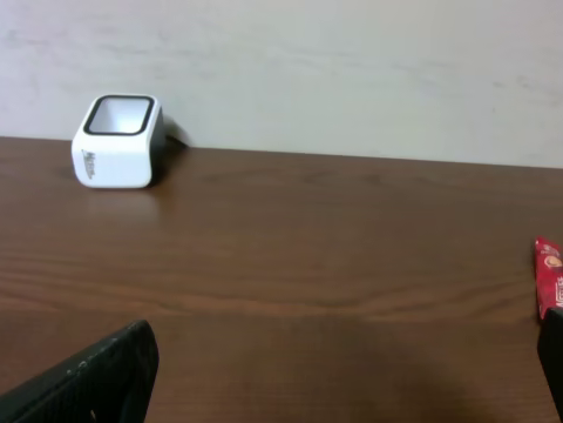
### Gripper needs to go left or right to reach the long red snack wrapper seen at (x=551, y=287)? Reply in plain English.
From what I can see, right.

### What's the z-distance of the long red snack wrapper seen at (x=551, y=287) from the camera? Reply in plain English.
The depth is 14.0 in.

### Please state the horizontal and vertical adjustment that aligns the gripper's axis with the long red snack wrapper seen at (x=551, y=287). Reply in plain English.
Move 7.8 in to the right and 5.6 in down.

